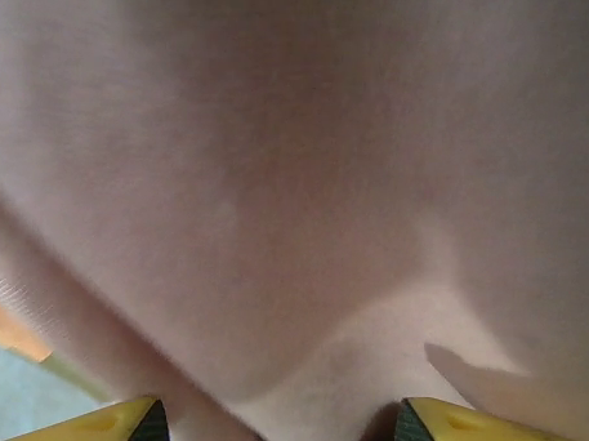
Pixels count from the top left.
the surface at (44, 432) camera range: 7.6 cm
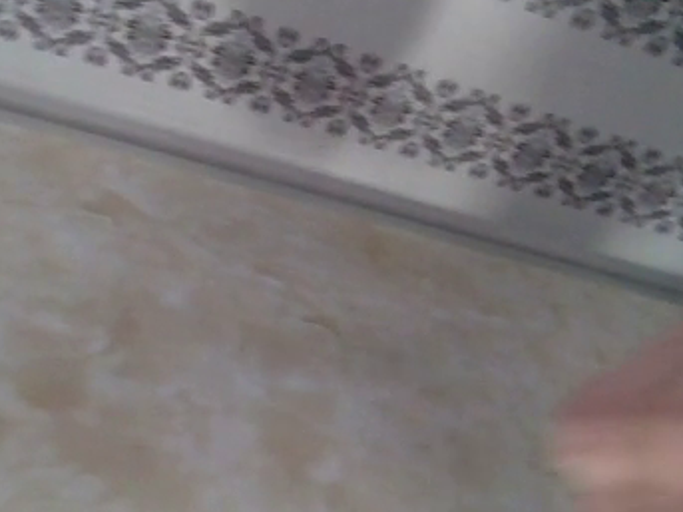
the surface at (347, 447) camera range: 44.2 cm
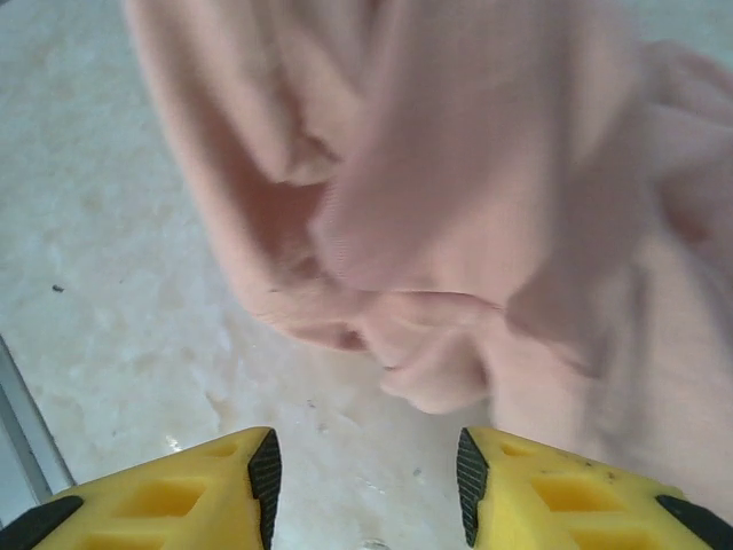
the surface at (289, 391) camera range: 25.0 cm
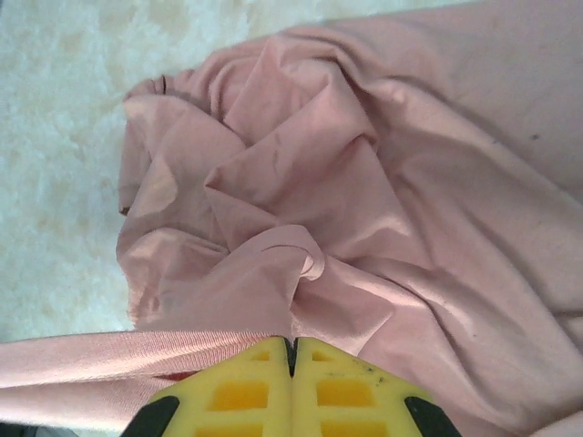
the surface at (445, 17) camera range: 26.3 cm
